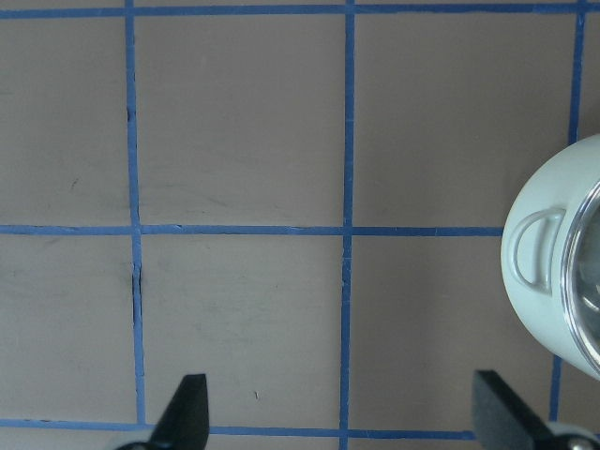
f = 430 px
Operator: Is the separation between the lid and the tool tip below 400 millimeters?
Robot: Yes.
